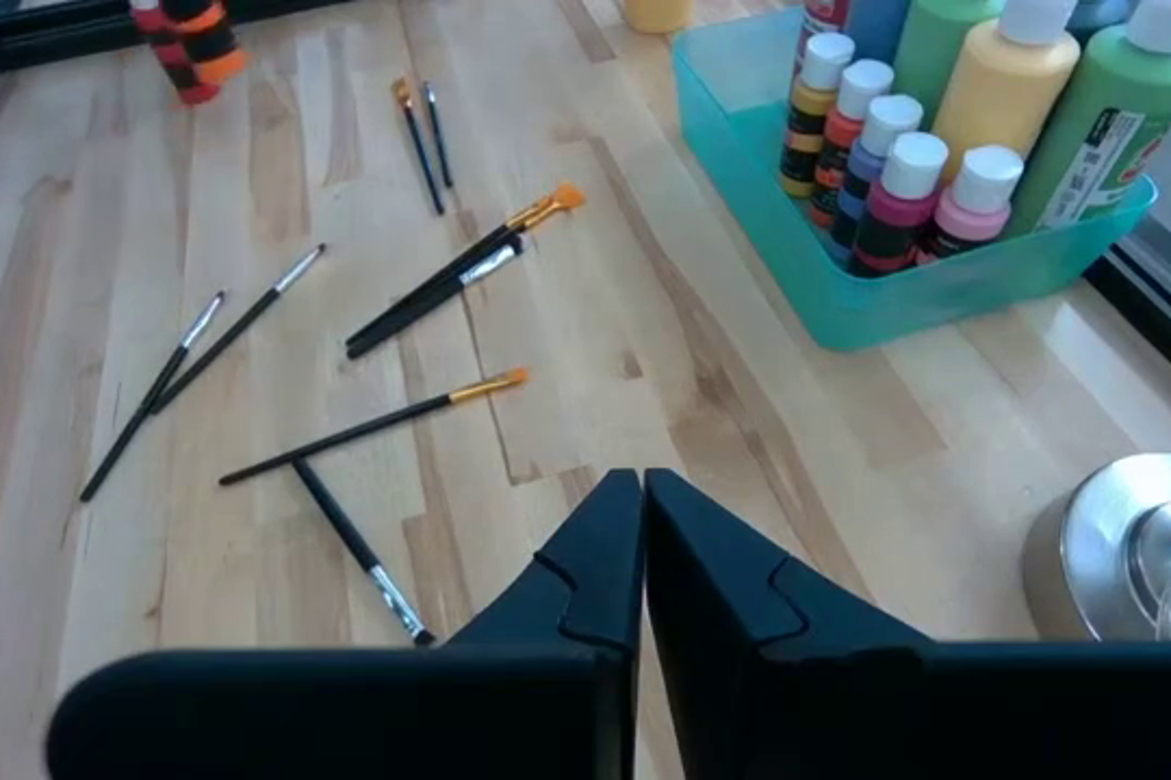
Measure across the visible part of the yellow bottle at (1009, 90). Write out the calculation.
Actual size ≈ 4.7 cm
Edges: (957, 64), (1048, 110)
Size in pixels = sqrt((1048 - 957)^2 + (110 - 64)^2) = 102 px
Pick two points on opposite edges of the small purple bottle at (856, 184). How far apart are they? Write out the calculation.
Actual size ≈ 8.7 cm
Edges: (831, 234), (903, 96)
Size in pixels = sqrt((903 - 831)^2 + (234 - 96)^2) = 156 px
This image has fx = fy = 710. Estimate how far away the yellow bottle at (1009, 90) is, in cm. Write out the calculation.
Distance from the camera = focal length * actual size / size in pixels = 710 * 4.7 / 102 = 32.7 cm
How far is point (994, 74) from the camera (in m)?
0.322
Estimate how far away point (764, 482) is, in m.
0.350
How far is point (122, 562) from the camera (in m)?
0.347
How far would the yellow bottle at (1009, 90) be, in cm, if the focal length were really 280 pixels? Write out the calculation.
Distance from the camera = focal length * actual size / size in pixels = 280 * 4.7 / 102 = 12.9 cm
